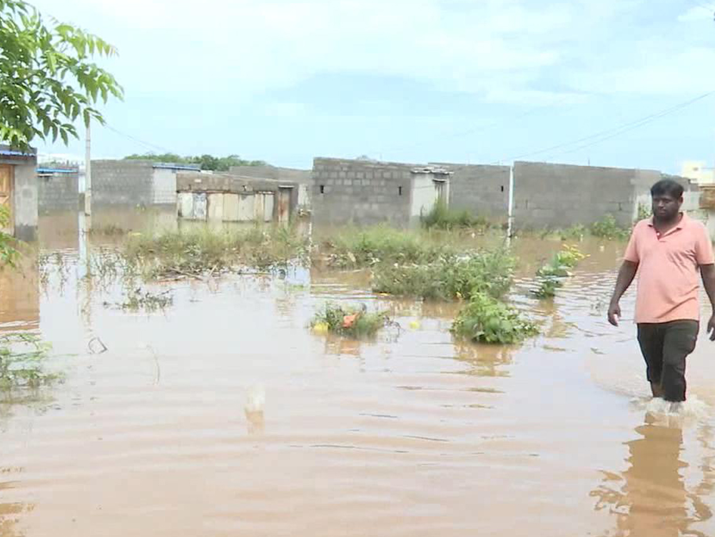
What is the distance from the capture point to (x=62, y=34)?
389 cm

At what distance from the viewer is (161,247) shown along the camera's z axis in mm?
13448

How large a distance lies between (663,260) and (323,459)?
2.53 metres

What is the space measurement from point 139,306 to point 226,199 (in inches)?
787

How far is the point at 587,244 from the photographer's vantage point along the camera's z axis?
1979 centimetres

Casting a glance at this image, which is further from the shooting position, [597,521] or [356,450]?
[356,450]

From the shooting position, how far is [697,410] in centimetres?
487

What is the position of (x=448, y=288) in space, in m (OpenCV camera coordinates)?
(1.19, 0.26, 9.55)

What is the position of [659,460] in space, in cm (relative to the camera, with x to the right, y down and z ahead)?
(167, 106, 406)

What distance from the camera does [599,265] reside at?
49.4ft

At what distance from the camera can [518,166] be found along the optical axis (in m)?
23.3

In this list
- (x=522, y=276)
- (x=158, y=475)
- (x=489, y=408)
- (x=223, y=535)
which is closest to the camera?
(x=223, y=535)

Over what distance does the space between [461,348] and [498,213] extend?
62.5ft

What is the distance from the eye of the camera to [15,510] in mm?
3272

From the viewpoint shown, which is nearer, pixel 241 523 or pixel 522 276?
pixel 241 523

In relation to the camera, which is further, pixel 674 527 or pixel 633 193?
pixel 633 193

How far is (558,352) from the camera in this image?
267 inches

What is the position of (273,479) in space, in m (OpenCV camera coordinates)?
(-0.42, 1.05, 3.64)

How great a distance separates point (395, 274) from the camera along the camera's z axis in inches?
405

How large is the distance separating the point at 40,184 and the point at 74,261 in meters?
16.6

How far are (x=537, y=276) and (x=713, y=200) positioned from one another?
9.78 metres

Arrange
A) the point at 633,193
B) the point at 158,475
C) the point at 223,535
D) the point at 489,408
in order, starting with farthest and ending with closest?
the point at 633,193 → the point at 489,408 → the point at 158,475 → the point at 223,535

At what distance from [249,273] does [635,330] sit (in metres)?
6.17
